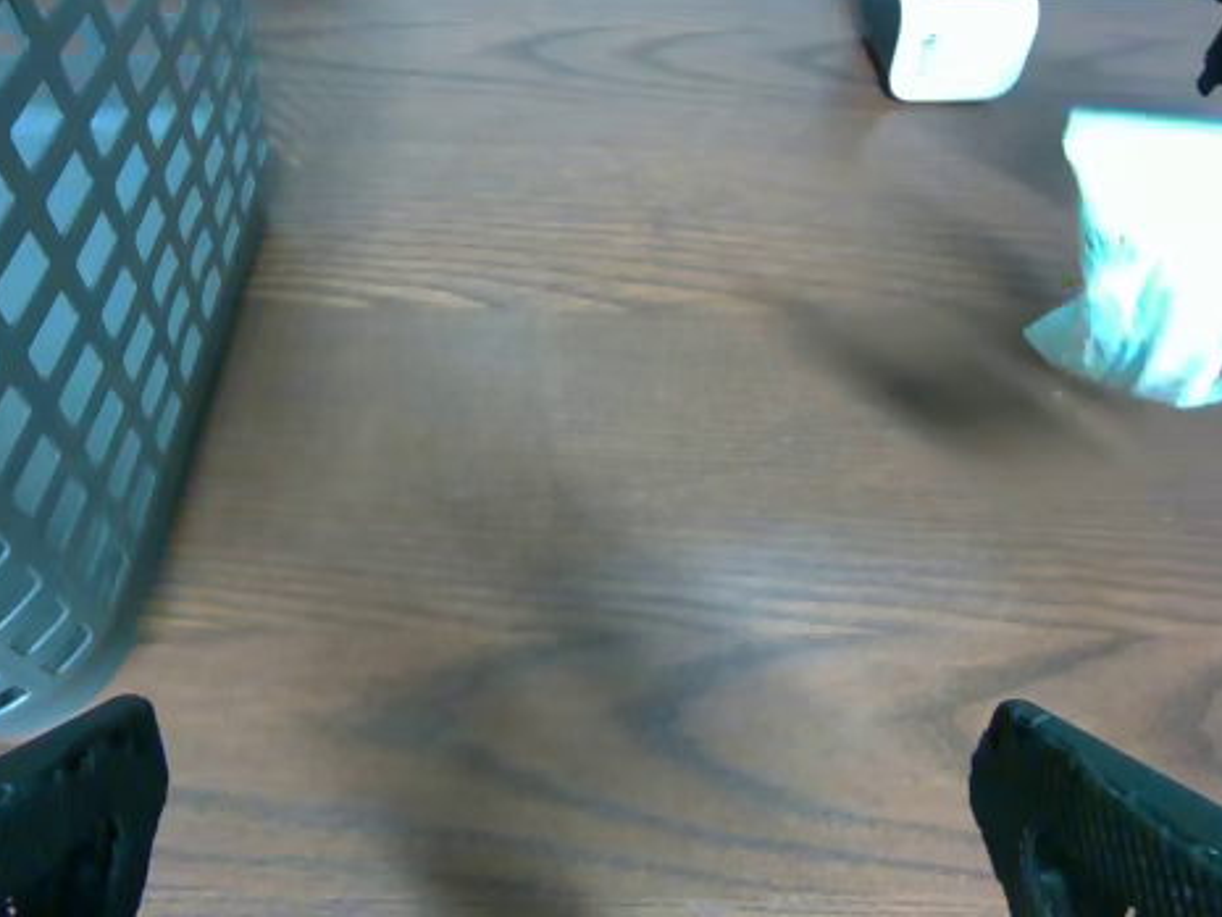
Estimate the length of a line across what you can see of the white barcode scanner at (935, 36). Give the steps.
Actual size ≈ 10.5 cm
Edge pixels: (865, 36), (1034, 36)
Size in pixels = 1034 − 865 = 169 px
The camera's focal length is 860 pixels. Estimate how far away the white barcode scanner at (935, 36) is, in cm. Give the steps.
Distance from the camera = focal length × actual size ÷ size in pixels = 860 × 10.5 ÷ 169 = 53.4 cm
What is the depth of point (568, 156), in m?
0.525
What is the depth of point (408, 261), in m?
0.468
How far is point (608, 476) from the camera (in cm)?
39.2
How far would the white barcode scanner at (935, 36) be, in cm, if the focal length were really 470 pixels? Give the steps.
Distance from the camera = focal length × actual size ÷ size in pixels = 470 × 10.5 ÷ 169 = 29.2 cm
